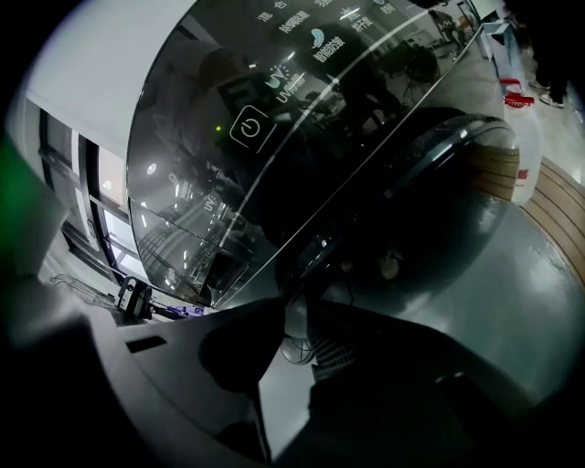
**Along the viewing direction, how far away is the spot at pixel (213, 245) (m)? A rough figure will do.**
0.10 m.

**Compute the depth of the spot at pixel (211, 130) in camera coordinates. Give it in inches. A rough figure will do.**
2 in.

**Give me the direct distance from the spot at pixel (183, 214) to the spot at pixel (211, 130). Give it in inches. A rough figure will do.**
2 in.

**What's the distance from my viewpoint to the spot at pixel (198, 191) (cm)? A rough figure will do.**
7 cm.

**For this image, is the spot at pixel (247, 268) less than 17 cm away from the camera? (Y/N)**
Y.

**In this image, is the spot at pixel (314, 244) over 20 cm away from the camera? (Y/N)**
N.

